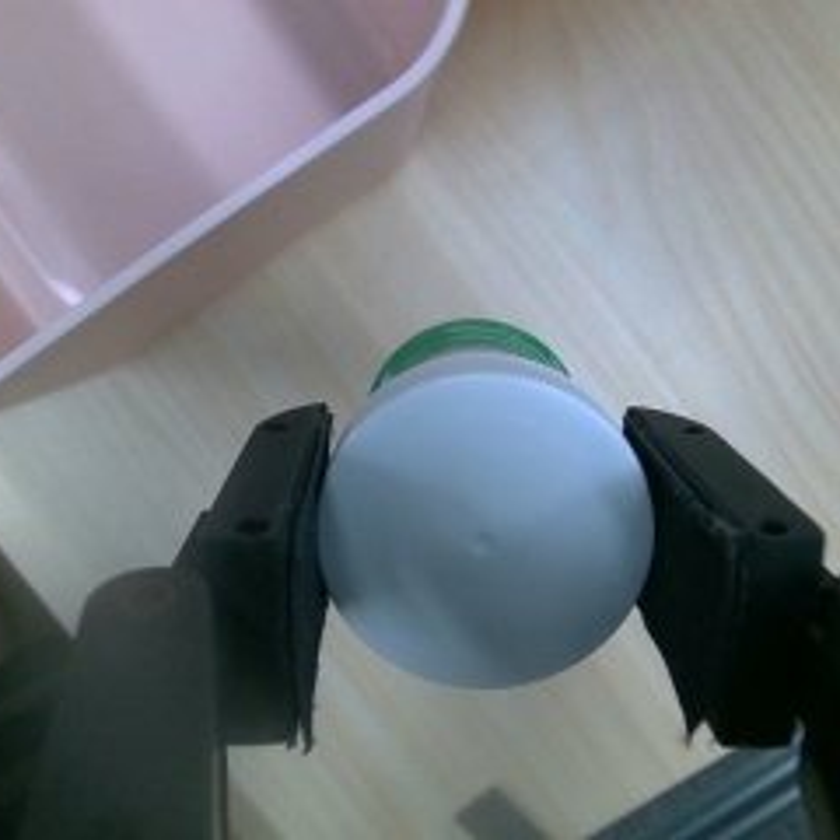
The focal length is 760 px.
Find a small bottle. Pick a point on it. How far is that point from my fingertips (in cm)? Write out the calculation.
Where the fingertips would meet: pixel (468, 463), depth ~ 11.2 cm
Small bottle: pixel (484, 516), depth ~ 8.5 cm
Forward = object depth - fingertip depth = 8.5 - 11.2 = -2.7 cm
Right of the fingertips ~ 0.0 cm
Down from the fingertips ~ 0.4 cm
Total distance = sqrt(forward**2 + right**2 + down**2) = sqrt((-2.7)**2 + 0.0**2 + 0.4**2) = 2.7 cm
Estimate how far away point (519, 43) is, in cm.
24.0
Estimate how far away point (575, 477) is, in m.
0.09
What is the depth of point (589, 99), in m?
0.24
